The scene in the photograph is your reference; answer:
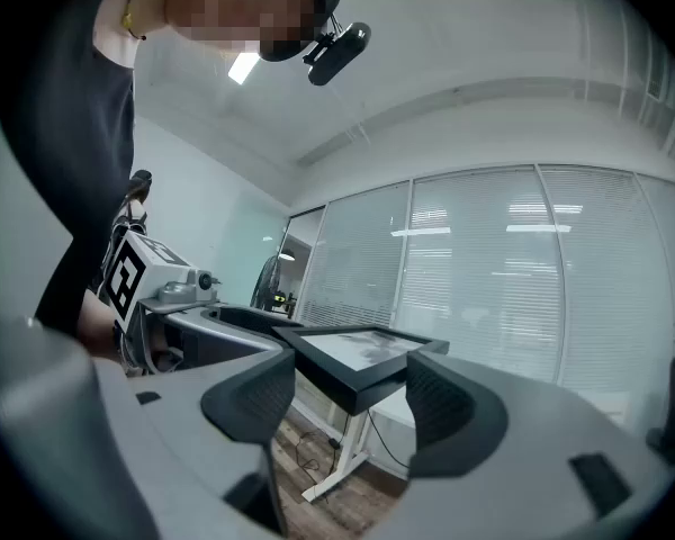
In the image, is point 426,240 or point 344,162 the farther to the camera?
point 344,162

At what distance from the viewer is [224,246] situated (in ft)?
6.473

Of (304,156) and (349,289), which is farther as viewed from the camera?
(304,156)

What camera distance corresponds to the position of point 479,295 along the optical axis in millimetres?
771

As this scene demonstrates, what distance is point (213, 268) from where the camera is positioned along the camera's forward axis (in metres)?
1.895

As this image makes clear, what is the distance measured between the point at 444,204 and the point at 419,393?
4.386 feet

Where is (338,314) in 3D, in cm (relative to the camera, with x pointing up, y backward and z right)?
(-37.1, -138.9, 0.3)

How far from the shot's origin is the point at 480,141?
92.2 cm

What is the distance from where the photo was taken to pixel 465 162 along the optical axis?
99.7cm

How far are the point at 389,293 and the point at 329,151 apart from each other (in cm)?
237.7

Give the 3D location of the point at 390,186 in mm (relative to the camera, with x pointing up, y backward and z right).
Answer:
(775, -1423, 485)

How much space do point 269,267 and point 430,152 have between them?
1752mm

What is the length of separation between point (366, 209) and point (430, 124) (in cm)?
123.1

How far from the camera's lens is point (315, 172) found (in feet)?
8.246

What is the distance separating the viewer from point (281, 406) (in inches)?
3.08

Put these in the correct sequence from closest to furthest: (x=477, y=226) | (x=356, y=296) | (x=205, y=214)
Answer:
(x=477, y=226)
(x=356, y=296)
(x=205, y=214)

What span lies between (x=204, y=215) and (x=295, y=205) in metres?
1.325

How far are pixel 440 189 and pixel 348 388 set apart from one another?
1453 mm

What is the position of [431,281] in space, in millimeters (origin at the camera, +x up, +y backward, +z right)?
(-75, -985, 596)

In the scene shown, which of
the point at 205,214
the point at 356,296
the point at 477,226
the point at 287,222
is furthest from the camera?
the point at 287,222

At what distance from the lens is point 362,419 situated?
92.6 centimetres

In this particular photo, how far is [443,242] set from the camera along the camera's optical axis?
3.265 ft
